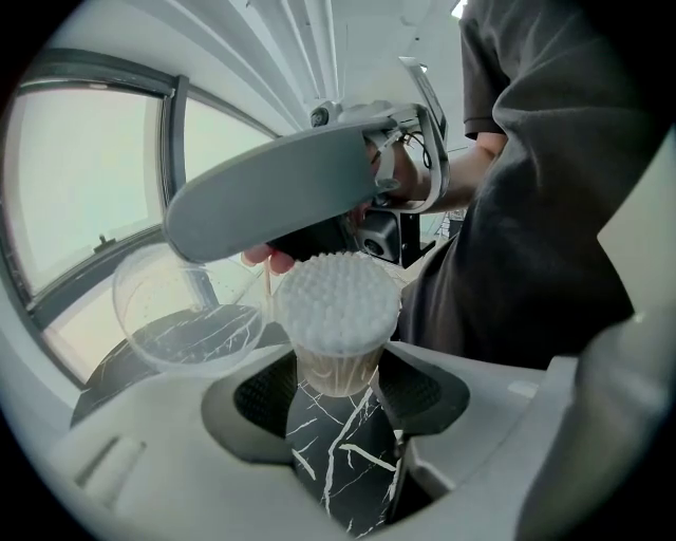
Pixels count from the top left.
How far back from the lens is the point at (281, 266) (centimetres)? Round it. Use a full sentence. From the lens, the point at (281, 266) is about 12cm away.
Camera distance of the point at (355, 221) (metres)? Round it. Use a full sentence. In camera coordinates, the point at (355, 221) has a depth of 0.14m.
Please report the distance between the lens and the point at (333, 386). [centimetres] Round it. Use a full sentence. Looking through the camera, the point at (333, 386) is about 7cm away.
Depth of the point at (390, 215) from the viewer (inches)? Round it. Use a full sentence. Along the camera's viewing axis, the point at (390, 215) is 5in out.
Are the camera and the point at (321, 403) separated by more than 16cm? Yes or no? Yes.
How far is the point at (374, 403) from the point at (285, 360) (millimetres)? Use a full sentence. Taking depth into account, the point at (374, 403) and the point at (285, 360) are 302mm apart.
